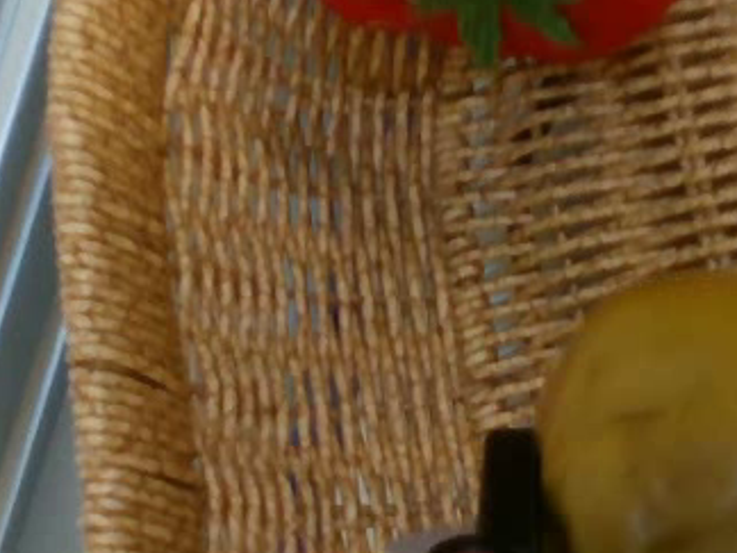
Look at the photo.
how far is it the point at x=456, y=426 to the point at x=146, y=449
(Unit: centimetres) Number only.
6.5

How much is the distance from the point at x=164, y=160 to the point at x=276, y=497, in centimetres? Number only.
6.4

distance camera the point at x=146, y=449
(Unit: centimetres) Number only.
22.7

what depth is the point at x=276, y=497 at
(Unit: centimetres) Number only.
24.8

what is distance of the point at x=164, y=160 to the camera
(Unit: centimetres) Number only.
25.4

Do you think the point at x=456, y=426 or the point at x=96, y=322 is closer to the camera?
point at x=96, y=322

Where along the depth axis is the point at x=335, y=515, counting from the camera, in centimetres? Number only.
25.7

